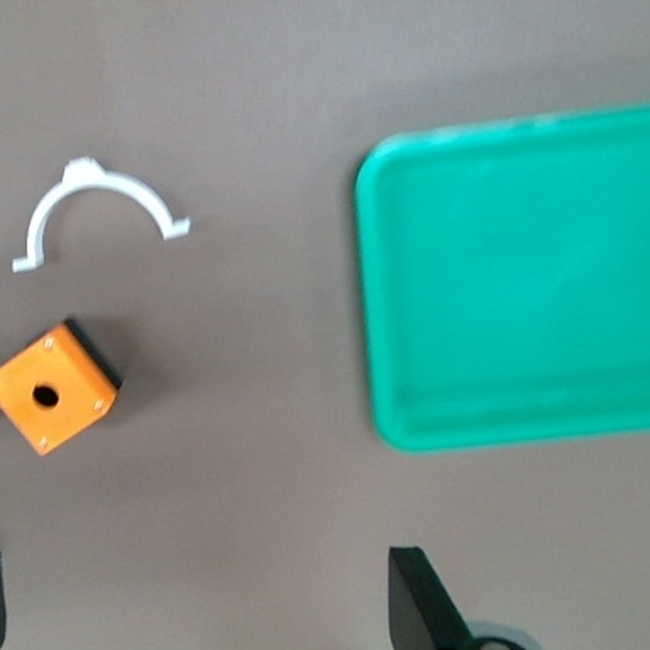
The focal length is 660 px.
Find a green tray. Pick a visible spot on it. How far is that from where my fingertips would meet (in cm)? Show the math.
Where the fingertips would meet: at (196, 561), depth ~ 16.4 cm
Green tray: at (571, 269), depth ~ 54.8 cm
Ahead = object depth - fingertip depth = 54.8 - 16.4 = 38.4 cm
Right of the fingertips ~ 29.0 cm
Down from the fingertips ~ -10.4 cm
Straight-line distance = sqrt(ahead**2 + right**2 + down**2) = sqrt(38.4**2 + 29.0**2 + (-10.4)**2) = 49.2 cm
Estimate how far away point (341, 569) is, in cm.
63.5
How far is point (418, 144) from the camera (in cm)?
50.5
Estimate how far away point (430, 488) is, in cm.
60.8
